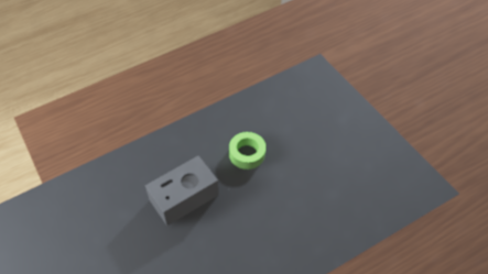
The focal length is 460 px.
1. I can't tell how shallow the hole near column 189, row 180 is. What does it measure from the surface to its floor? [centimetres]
0.6
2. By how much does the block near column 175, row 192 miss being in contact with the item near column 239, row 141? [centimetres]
4.7
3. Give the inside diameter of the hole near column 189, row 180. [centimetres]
2.4
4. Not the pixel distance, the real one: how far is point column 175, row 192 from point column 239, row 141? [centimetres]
13.2
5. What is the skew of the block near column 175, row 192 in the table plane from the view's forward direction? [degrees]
52
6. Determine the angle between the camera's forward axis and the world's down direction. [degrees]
36
